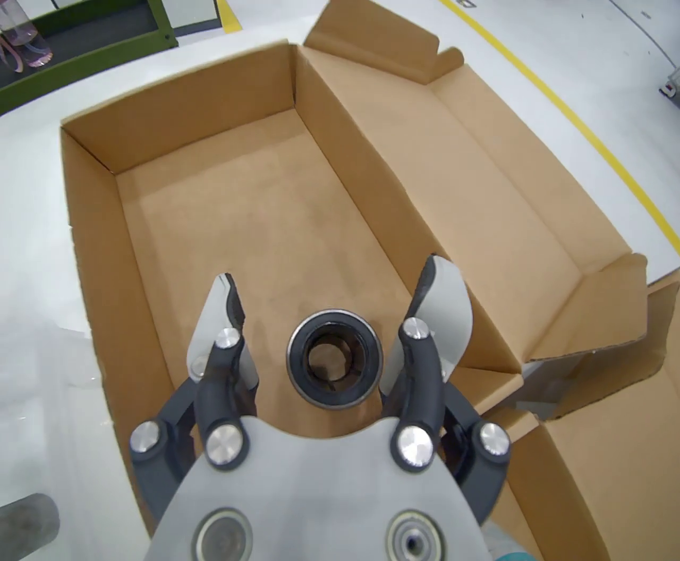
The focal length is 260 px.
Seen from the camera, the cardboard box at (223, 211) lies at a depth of 23.8 centimetres.
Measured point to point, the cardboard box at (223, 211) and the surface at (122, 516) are 25.0 centimetres apart.
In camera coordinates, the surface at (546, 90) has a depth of 123.7 centimetres.
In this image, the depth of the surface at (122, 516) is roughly 16.6 centimetres.
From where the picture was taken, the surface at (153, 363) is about 18.2 centimetres away.
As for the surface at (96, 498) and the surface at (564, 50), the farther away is the surface at (564, 50).
